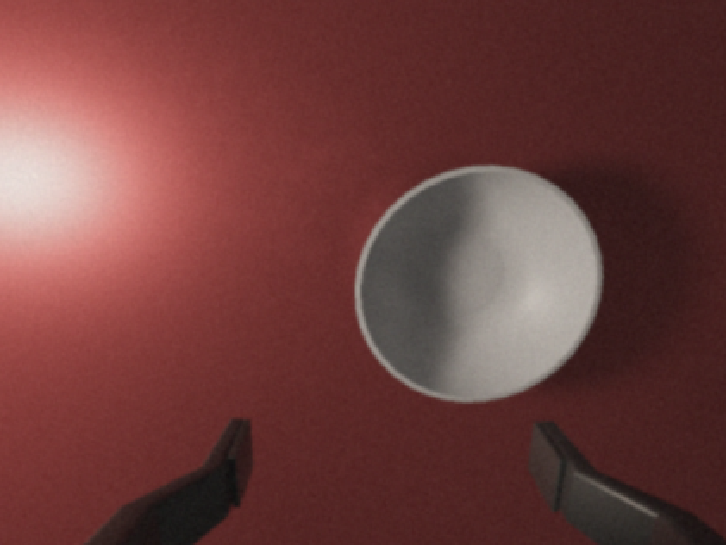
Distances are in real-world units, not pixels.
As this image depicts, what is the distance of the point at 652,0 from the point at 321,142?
0.206m

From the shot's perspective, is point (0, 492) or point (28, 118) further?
point (0, 492)

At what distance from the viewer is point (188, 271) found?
0.956 feet

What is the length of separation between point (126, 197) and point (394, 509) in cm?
30.4

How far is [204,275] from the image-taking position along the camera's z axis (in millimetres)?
292

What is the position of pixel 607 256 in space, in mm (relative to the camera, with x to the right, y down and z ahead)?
(163, -11, 294)

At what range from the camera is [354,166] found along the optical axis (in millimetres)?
277

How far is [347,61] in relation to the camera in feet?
0.861

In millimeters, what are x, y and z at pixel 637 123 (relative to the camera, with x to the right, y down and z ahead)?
(168, -91, 274)

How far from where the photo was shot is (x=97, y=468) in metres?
0.328

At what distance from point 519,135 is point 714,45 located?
119mm

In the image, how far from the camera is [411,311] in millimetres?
294

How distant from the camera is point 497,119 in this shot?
27.2 centimetres

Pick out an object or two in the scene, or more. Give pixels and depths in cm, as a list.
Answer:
- bowl (478, 283): 29.3 cm

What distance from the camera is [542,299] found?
0.283m

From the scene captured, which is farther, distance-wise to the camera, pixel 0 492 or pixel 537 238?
pixel 0 492

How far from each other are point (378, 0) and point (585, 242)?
0.597 feet
